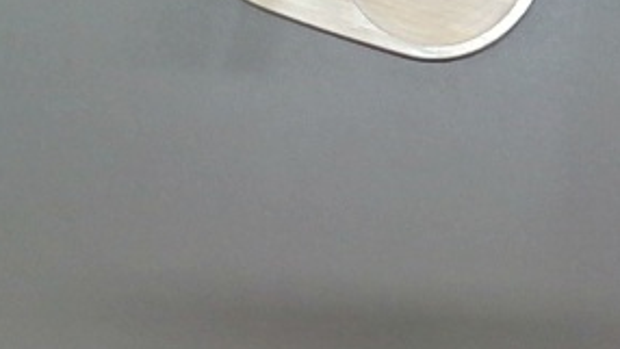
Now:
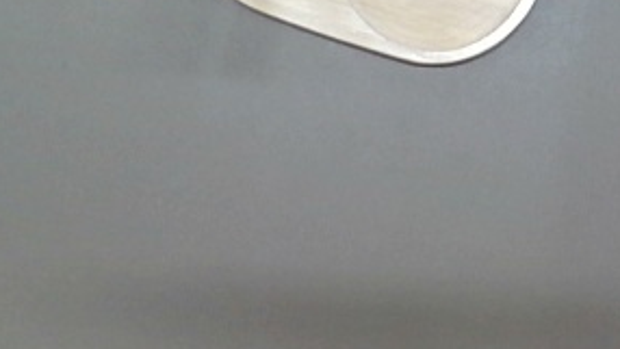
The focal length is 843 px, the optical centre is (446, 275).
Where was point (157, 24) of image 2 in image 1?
[160, 20]
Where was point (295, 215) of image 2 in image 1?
[298, 209]
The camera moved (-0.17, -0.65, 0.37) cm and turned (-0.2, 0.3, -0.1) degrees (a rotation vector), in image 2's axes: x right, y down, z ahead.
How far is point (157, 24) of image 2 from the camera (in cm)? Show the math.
Same point in image 1: (160, 20)
Lens distortion: small
Corrected for the turn = (160, 20) rotated by (0.2, -0.3, 0.1) degrees = (155, 16)
Shift in y = 16 - 24 = -8 px, too small to triangulate
Estimated depth ≈ 51.4 cm
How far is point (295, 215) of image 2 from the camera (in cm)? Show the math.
Same point in image 1: (298, 209)
Lens distortion: small
Corrected for the turn = (298, 209) rotated by (0.2, -0.3, 0.1) degrees = (294, 206)
Shift in y = 206 - 215 = -9 px, too small to triangulate
Estimated depth ≈ 53.7 cm
